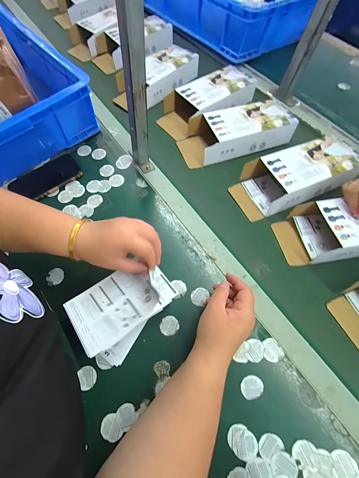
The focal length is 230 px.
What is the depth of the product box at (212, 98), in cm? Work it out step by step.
Edge pixels: (159, 126), (250, 76)
Physical size ≈ 26.8 cm
Size in the image = √((250 − 159)² + (126 − 76)²) = 104 px
Depth = focal length × physical size / size in the image = 230 × 26.8 / 104 = 59.3 cm
